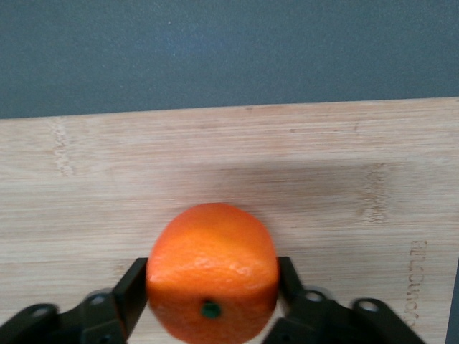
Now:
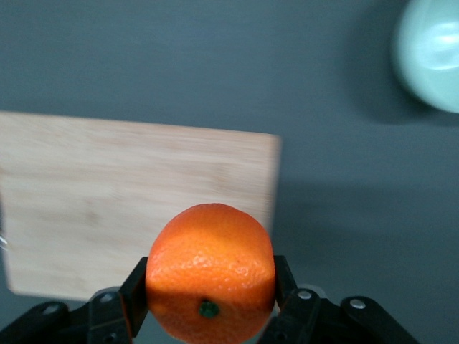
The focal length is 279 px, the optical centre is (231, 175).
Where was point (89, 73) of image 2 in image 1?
[97, 27]
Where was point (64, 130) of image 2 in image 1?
[63, 140]
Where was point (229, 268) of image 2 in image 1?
moved
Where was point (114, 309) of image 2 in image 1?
on the gripper
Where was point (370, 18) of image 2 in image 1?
out of view
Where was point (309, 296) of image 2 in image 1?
on the gripper
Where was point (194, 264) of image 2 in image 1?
moved
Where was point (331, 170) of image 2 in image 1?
out of view
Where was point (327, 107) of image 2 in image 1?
out of view
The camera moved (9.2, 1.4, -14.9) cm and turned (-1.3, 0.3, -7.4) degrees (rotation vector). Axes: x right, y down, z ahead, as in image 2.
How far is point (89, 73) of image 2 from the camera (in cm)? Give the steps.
Match in image 1: (97, 27)
Lens distortion: small
With the camera's turn undone = (97, 27) rotated by (1.3, -0.3, 7.4) degrees = (114, 2)
Parallax in y = 2 - 73 = -71 px
Pixels from centre = 2 - 175 = -173 px
Depth = (focal length * move down - pixels from centre * move ahead) / parallax = (279 * 1.4 - (-173) * (-14.9)) / (-71) = (390.6 - 2577.7) / (-71) = -2187.1 / (-71) = 30.8 cm
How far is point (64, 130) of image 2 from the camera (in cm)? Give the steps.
Match in image 1: (63, 140)
Lens distortion: small
With the camera's turn undone = (63, 140) rotated by (1.3, -0.3, 7.4) degrees = (67, 112)
Parallax in y = 112 - 130 = -18 px
Pixels from centre = 112 - 175 = -63 px
Depth = (focal length * move down - pixels from centre * move ahead) / parallax = (279 * 1.4 - (-63) * (-14.9)) / (-18) = (390.6 - 938.7) / (-18) = -548.1 / (-18) = 30.5 cm
